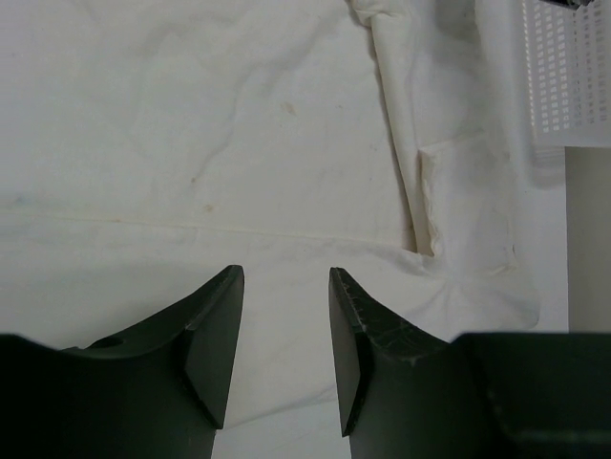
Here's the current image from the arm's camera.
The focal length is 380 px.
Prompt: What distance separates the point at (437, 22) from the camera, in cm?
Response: 38.0 centimetres

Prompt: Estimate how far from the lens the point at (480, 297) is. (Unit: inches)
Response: 16.3 inches

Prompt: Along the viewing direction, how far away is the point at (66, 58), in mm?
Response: 169 millimetres

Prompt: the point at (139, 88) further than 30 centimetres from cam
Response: No

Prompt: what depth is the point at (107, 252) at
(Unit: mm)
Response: 179 millimetres

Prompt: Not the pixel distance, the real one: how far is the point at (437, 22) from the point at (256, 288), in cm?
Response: 33.6 centimetres

